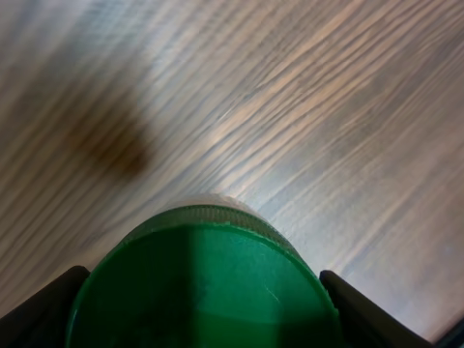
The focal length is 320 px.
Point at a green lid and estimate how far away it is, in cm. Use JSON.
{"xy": [204, 281], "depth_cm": 7.3}
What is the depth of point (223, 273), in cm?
7.3
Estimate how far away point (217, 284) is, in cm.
7.3
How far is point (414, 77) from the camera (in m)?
0.234
